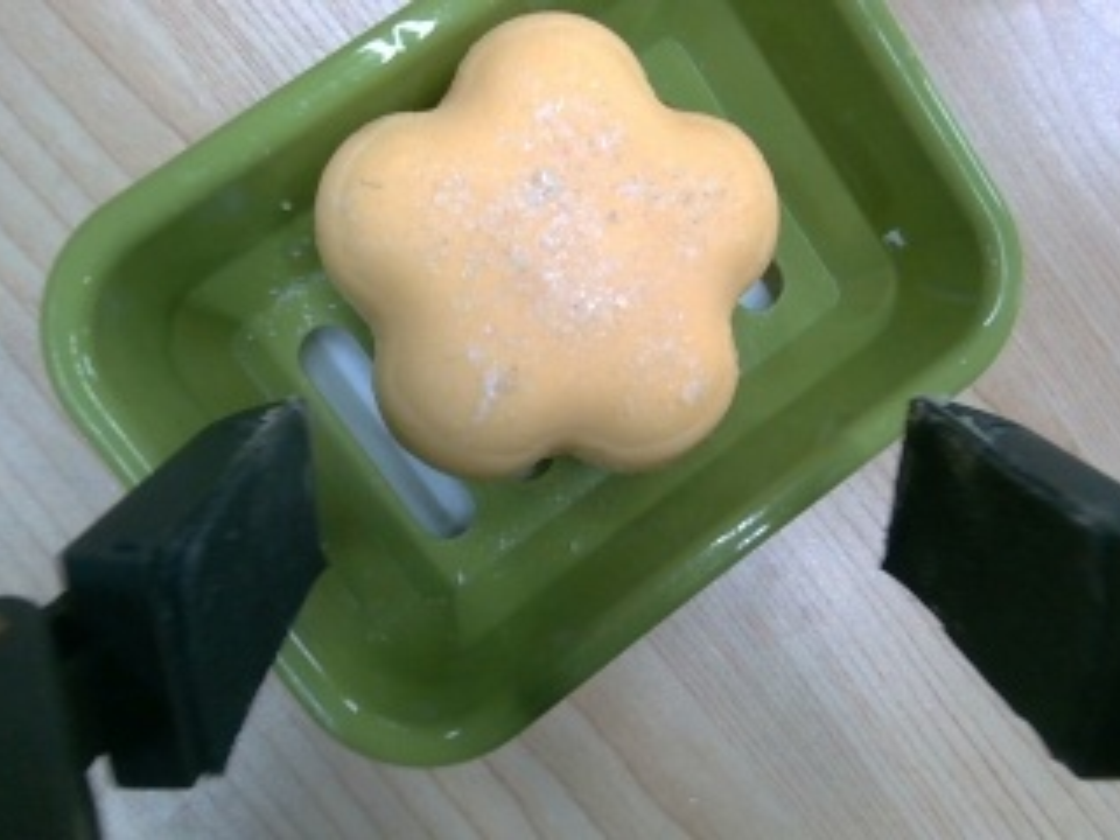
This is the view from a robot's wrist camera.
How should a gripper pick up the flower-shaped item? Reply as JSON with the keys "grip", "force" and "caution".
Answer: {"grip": "close the fingers on opposite sides of the item", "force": "gentle but firm", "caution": "avoid catching the rim of the dish, and watch for slipping"}
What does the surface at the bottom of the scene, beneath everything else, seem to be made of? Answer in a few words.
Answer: Light wood or wood-look laminate
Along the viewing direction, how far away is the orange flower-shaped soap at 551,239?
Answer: Roughly 0.079 meters
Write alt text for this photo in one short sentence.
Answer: An orange flower-shaped soap sits in a green dish between two dark gripper fingers.
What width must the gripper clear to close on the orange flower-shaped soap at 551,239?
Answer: Roughly 0.047 meters
